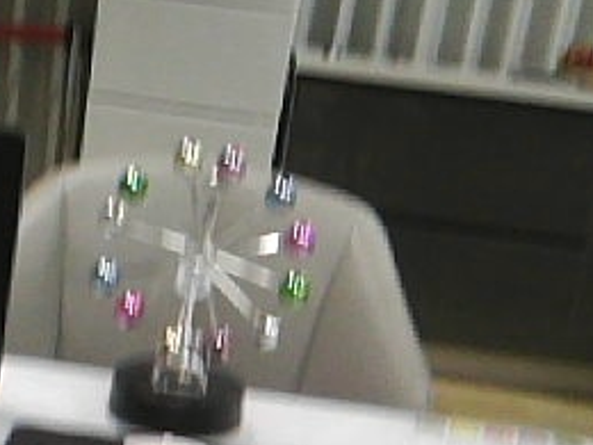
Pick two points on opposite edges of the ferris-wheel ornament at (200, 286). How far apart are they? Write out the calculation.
Physical size ≈ 16.1 cm
Endpoints: (93, 270), (303, 303)
Size in the image = √((303 - 93)² + (303 - 270)²) = 213 px
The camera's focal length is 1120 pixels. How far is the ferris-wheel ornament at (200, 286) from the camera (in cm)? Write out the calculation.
Depth = focal length × physical size / size in the image = 1120 × 16.1 / 213 = 84.7 cm
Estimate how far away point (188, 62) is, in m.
3.371
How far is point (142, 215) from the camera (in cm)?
115.6
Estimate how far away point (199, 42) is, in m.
3.349
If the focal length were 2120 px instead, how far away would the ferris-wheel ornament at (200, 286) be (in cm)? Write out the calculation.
Depth = focal length × physical size / size in the image = 2120 × 16.1 / 213 = 160.2 cm
